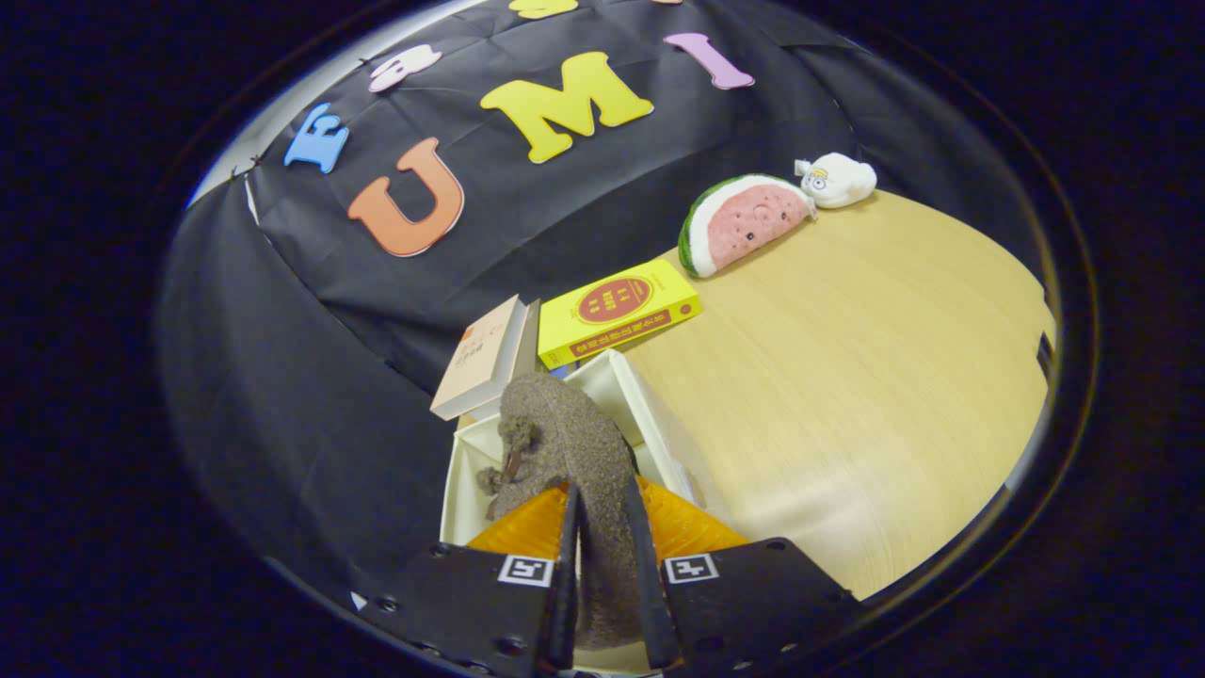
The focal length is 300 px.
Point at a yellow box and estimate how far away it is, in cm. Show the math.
Location: (642, 299)
Edges: (538, 338), (687, 283)
Size in pixels = √((687 - 538)² + (338 - 283)²) = 159 px
True size ≈ 26.7 cm
Distance = focal length · true size / size in pixels = 300 · 26.7 / 159 = 50.4 cm
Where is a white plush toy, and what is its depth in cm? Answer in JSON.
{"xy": [830, 185], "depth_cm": 41.6}
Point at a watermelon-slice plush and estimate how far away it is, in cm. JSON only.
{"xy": [750, 208], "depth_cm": 44.2}
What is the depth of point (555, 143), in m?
0.568
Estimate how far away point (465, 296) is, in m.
0.753
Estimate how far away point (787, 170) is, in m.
0.665
